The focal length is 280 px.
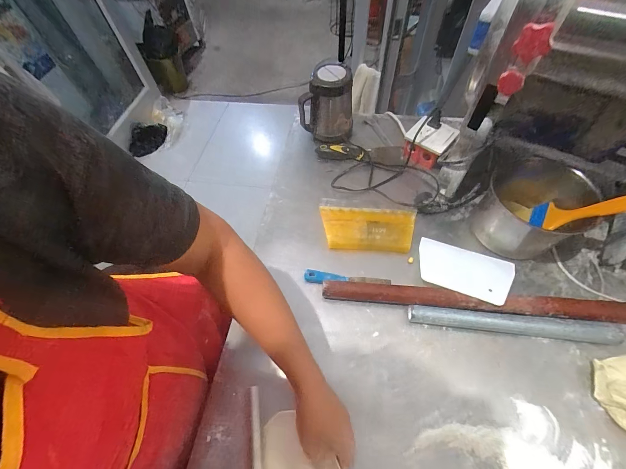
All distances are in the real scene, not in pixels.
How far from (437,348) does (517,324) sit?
12.2 cm

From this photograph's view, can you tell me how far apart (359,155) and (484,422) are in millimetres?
512

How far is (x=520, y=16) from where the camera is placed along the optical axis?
0.327 m

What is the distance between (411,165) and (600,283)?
0.380 meters

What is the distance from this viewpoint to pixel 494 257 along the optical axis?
0.497m

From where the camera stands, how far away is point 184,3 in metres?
1.630

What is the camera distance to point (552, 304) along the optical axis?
427 millimetres

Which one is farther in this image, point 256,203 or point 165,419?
point 256,203

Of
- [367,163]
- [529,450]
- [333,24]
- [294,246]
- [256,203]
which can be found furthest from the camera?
[333,24]

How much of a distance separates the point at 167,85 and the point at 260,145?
0.685 metres

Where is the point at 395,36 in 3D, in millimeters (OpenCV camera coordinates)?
(205, -493, 714)

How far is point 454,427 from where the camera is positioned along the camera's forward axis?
376mm

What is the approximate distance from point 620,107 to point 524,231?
222 millimetres

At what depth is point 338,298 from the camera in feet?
1.544

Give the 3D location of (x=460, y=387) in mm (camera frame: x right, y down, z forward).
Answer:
(209, 218, 400)

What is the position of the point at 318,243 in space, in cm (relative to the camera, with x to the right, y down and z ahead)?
(1.0, 1.8, 53.6)

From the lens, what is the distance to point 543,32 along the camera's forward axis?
30.4 cm

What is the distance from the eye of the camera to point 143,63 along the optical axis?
146.5cm

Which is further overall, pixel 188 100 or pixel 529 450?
pixel 188 100

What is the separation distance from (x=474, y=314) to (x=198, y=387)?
1.433 feet

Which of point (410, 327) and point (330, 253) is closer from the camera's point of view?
point (410, 327)

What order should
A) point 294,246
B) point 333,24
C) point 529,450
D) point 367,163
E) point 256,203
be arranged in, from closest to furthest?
point 529,450 < point 294,246 < point 367,163 < point 256,203 < point 333,24

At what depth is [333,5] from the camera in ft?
6.632
